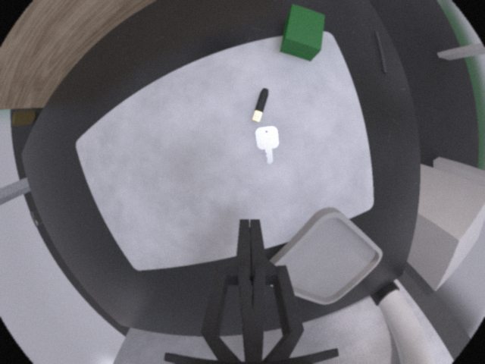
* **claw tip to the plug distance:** 13.6 cm
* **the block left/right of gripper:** Right
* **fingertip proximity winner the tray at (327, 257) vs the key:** The key
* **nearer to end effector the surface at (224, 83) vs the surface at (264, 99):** The surface at (264, 99)
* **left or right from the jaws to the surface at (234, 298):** Left
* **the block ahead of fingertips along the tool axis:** 9.9 cm
